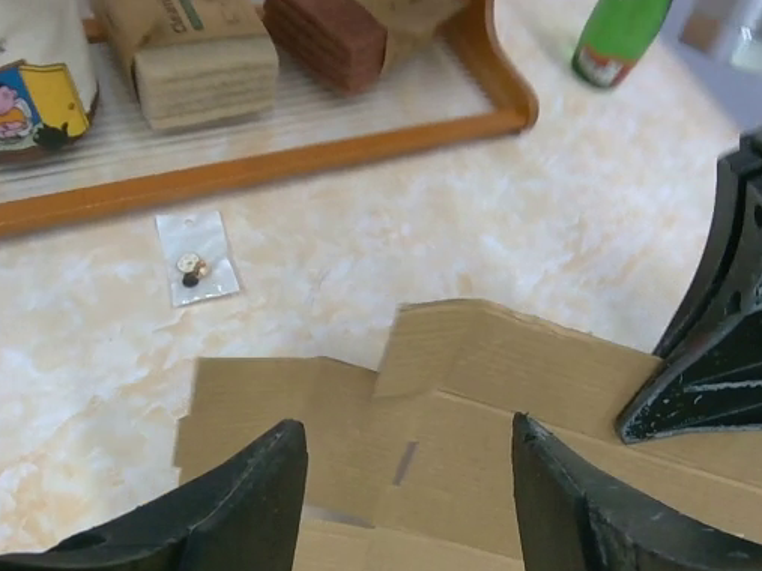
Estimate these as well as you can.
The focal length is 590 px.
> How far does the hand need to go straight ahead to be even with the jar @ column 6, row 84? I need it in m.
0.261m
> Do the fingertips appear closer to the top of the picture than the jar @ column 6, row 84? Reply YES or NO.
NO
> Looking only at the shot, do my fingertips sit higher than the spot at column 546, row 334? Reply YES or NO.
NO
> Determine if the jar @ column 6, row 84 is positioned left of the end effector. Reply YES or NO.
YES
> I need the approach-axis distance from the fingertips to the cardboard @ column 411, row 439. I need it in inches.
2.5in
